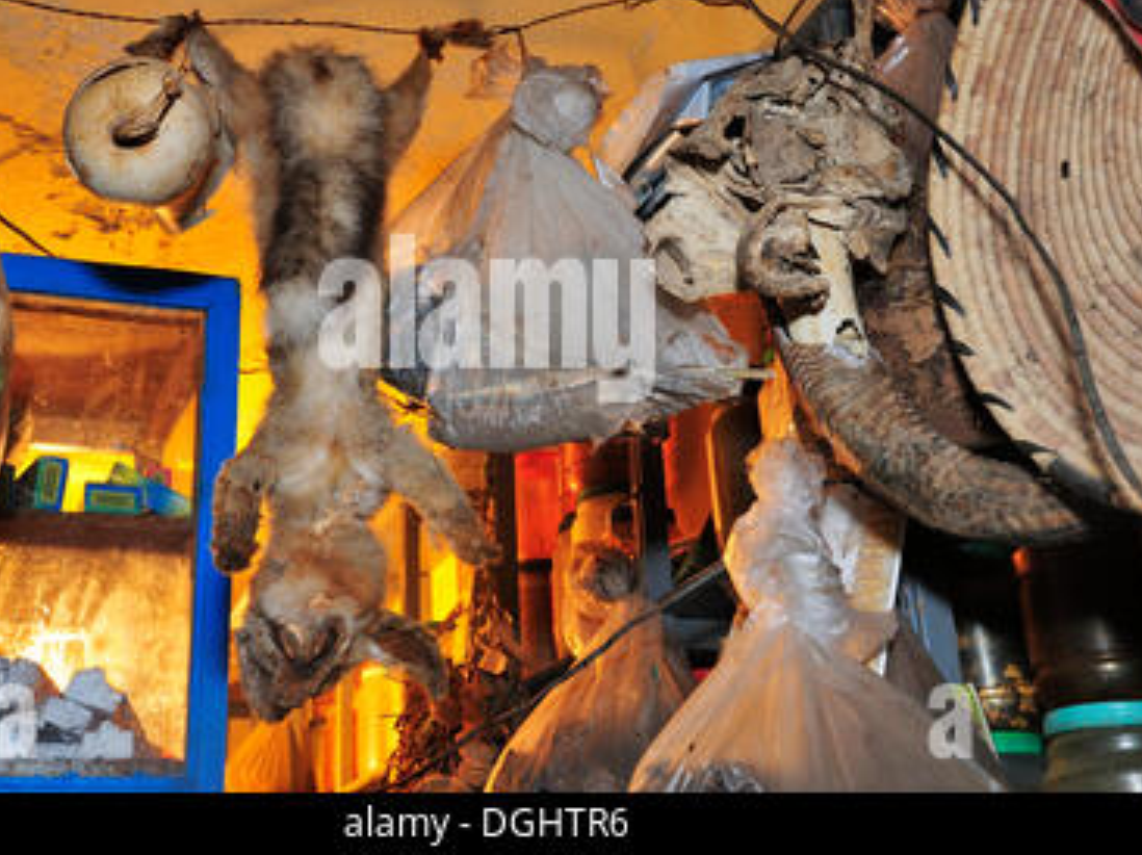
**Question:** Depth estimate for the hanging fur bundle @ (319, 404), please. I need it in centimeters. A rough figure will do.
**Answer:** 142

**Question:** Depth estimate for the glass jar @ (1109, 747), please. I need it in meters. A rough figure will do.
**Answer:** 1.25

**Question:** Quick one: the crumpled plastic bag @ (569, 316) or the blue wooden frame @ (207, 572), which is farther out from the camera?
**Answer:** blue wooden frame

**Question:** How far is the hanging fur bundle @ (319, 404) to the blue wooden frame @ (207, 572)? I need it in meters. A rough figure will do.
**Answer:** 0.37

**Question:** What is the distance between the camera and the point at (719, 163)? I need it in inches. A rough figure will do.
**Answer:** 53

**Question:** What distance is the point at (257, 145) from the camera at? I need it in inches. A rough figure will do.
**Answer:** 59

